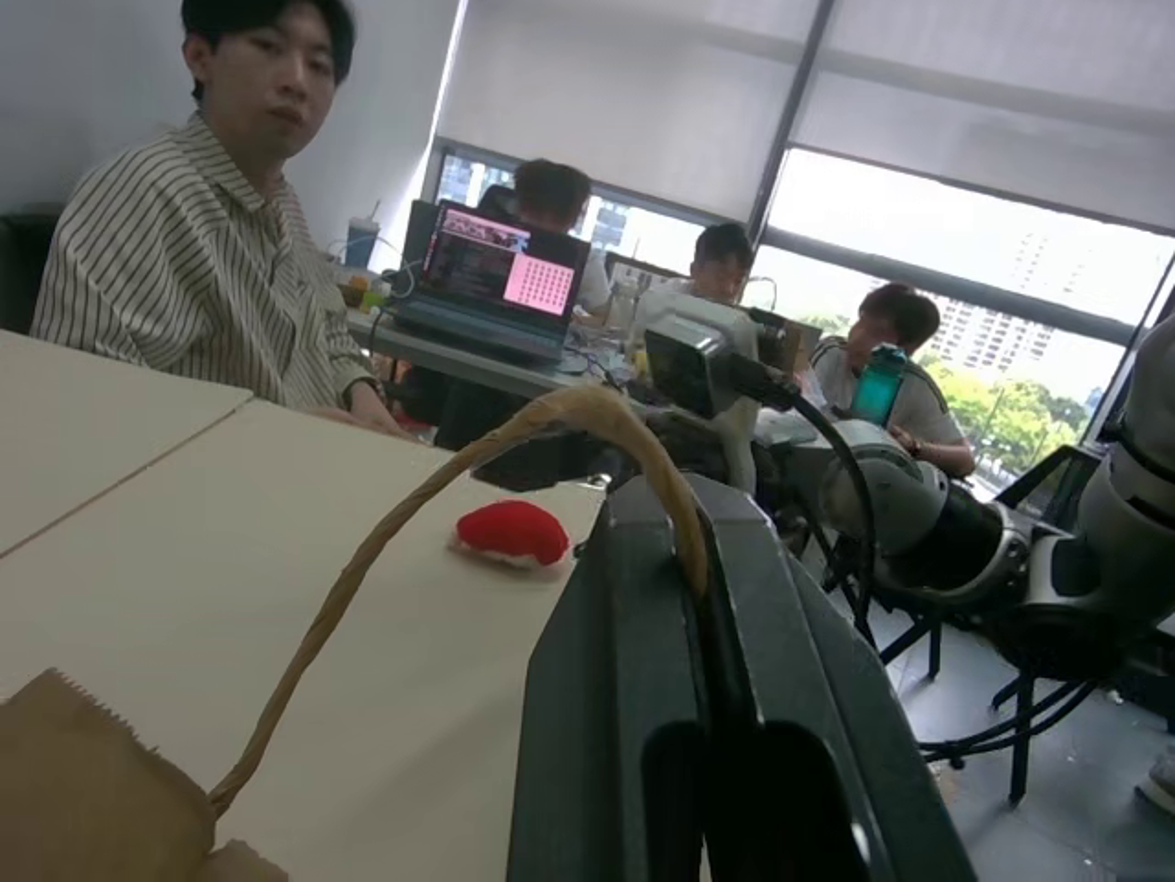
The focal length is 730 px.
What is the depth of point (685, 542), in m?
0.071
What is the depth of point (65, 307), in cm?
83.4
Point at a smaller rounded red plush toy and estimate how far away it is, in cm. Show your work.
Pixel: (511, 530)
Opposite edges: (455, 522), (569, 541)
Size in pixels = sqrt((569 - 455)^2 + (541 - 522)^2) = 116 px
Actual size: about 8.6 cm
Depth = focal length * actual size / size in pixels = 730 * 8.6 / 116 = 54.1 cm
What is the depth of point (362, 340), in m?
1.101
